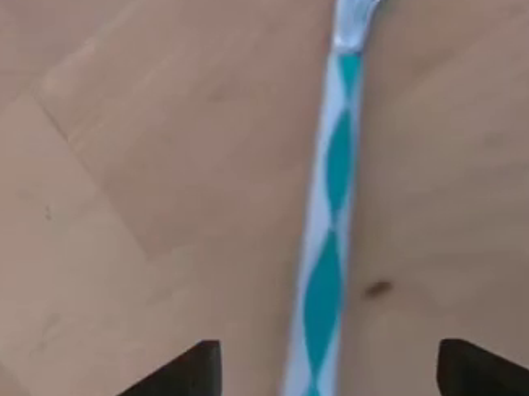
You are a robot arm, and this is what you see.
Operator: distance gripper fingertips→the slim blue-and-white stick at <315, 301>?
Robot: ~2.7 cm
